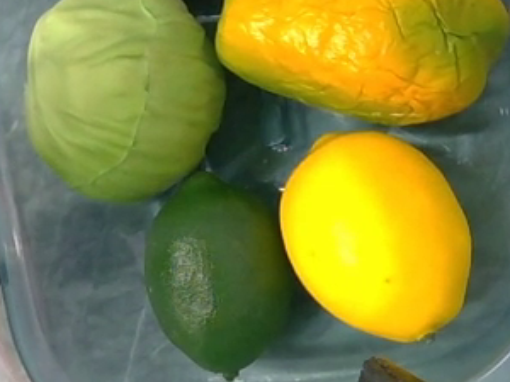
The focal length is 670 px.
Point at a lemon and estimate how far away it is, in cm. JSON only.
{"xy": [376, 235], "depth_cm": 23.9}
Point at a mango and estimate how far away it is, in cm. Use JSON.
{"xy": [363, 31], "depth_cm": 23.4}
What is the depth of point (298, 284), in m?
0.322
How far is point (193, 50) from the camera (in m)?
0.278
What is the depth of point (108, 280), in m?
0.390
